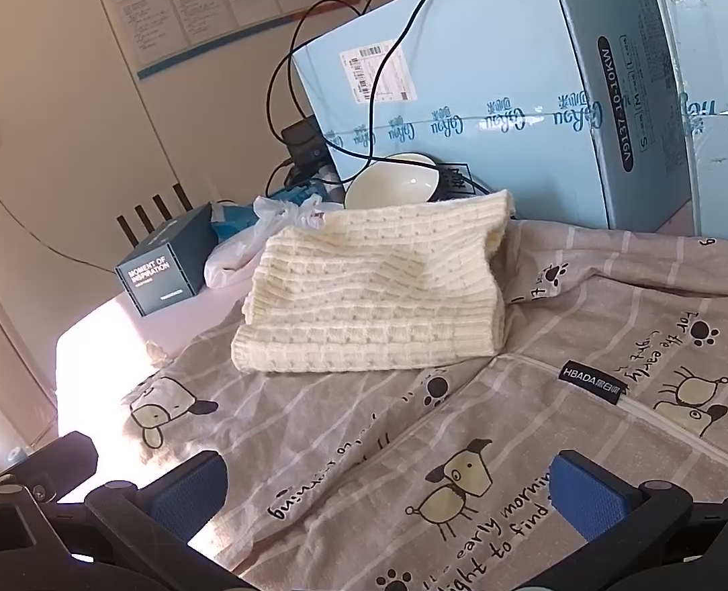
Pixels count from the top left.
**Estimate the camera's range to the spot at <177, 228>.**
about 0.774 m

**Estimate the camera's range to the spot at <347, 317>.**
about 0.383 m

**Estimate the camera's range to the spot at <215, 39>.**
about 1.852 m

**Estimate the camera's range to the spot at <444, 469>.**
about 0.264 m

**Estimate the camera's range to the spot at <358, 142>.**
about 0.660 m

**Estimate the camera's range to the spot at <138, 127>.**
about 1.757 m

